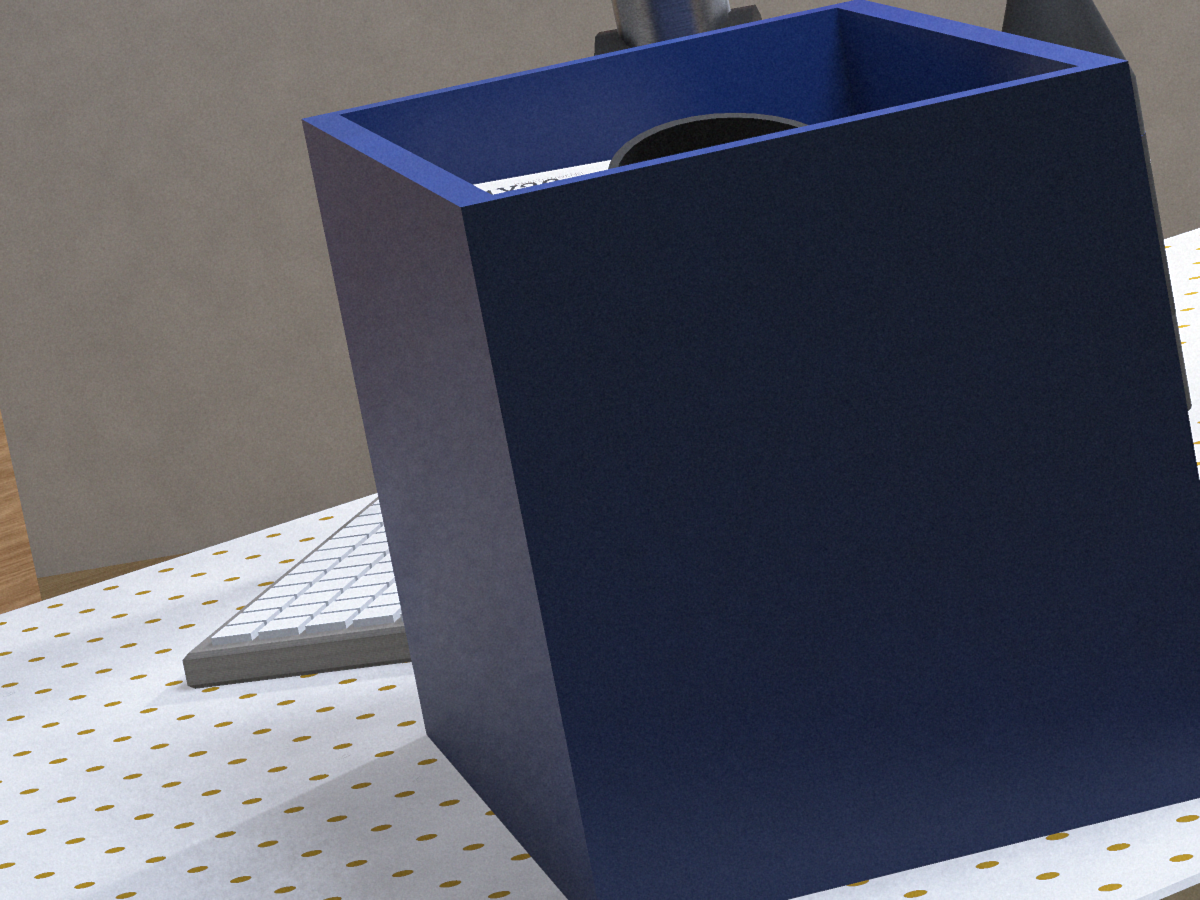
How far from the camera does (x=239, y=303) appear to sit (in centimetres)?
525.3

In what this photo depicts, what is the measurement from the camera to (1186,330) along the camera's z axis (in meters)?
2.194

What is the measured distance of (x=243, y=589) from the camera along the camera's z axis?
80.05 inches

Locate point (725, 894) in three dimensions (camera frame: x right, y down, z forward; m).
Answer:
(0.037, 0.130, 1.446)

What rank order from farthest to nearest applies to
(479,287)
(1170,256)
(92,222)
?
(92,222) > (1170,256) > (479,287)

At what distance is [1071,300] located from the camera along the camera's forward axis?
144.1 centimetres

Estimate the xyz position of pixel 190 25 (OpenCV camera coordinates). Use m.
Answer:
(-0.429, -0.445, 5.196)

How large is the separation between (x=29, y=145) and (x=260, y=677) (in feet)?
11.267

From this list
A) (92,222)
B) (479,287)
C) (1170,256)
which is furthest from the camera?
(92,222)

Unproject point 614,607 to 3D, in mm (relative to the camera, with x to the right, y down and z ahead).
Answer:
(4, 45, 1426)

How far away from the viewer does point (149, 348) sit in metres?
5.272

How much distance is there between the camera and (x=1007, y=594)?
1.450 metres

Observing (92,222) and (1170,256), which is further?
(92,222)

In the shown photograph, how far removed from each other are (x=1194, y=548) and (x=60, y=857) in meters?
0.422

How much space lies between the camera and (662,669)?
1.432 m

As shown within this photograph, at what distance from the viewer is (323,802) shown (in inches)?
65.57

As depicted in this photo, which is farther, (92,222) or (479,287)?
(92,222)

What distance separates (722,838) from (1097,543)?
0.459 feet

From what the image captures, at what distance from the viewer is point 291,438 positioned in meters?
5.279

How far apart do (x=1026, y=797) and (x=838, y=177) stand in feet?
0.635

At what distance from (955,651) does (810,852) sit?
7.2cm

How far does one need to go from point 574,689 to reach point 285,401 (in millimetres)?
3859
